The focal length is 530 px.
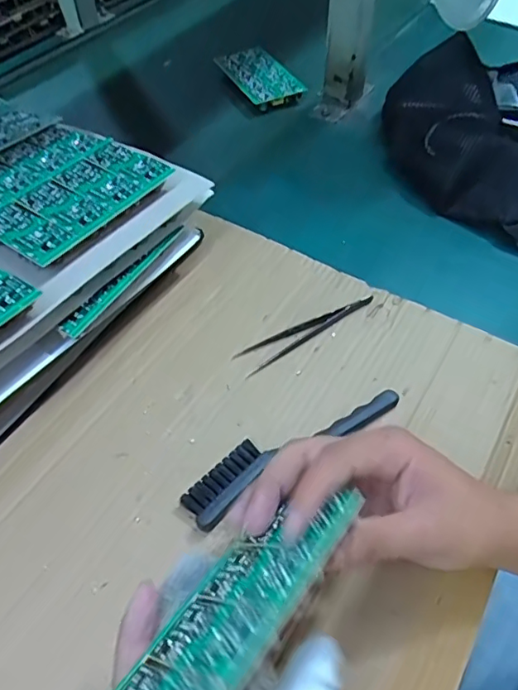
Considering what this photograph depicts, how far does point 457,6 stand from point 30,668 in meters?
0.66

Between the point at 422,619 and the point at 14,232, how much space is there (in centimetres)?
36.7

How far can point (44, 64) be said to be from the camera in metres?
0.78

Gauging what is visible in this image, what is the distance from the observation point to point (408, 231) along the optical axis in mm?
521

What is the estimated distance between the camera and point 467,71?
22.51 inches

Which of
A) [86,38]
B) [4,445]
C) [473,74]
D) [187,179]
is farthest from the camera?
[86,38]

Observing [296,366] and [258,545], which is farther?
[296,366]

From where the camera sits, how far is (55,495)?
0.36 metres

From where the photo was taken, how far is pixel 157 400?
1.305 feet

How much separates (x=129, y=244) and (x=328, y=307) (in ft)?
0.56

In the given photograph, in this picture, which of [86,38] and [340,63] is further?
[86,38]

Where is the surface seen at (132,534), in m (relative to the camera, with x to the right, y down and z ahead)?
(-0.081, 0.123, 0.344)

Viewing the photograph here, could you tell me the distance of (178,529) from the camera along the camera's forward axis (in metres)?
0.34

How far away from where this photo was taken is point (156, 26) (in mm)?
780

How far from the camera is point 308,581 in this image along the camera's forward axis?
9.26 inches

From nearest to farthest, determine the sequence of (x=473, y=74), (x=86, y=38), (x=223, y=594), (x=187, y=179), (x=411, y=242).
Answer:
1. (x=223, y=594)
2. (x=187, y=179)
3. (x=411, y=242)
4. (x=473, y=74)
5. (x=86, y=38)

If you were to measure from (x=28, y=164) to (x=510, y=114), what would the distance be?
1.539ft

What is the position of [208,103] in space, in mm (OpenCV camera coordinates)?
(-65, -312, 688)

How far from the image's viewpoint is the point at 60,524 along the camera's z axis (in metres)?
0.35

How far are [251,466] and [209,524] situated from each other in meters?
0.05

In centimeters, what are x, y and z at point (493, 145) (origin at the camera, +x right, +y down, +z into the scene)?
(22.7, -19.3, 51.5)

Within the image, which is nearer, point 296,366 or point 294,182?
point 296,366

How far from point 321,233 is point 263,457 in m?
0.27
